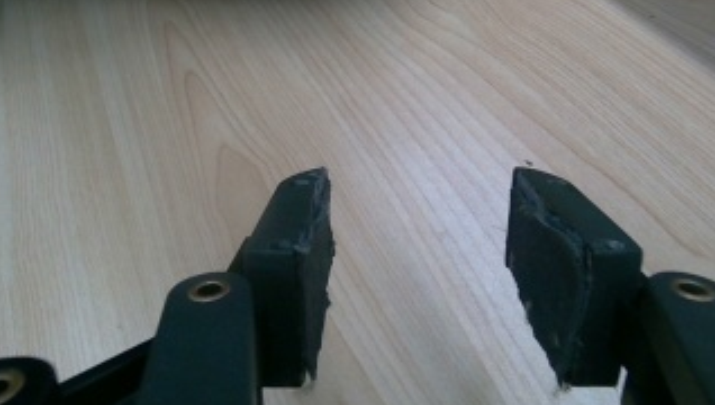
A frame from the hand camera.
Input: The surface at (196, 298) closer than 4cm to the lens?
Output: No.
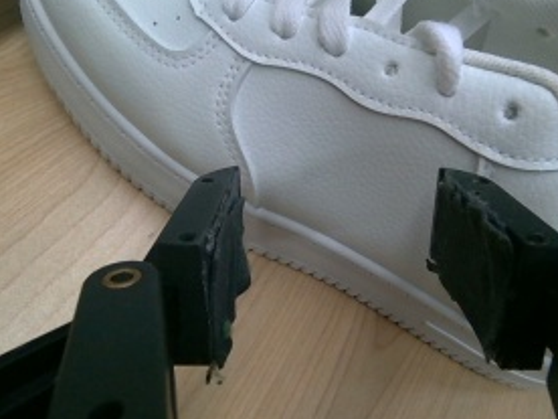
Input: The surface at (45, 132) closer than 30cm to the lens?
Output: Yes.
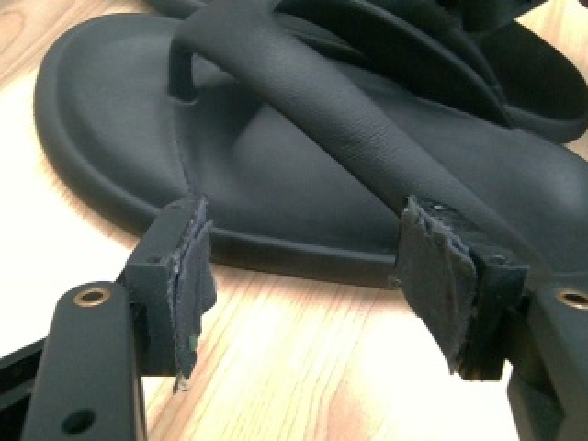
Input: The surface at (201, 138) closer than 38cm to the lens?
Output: Yes.
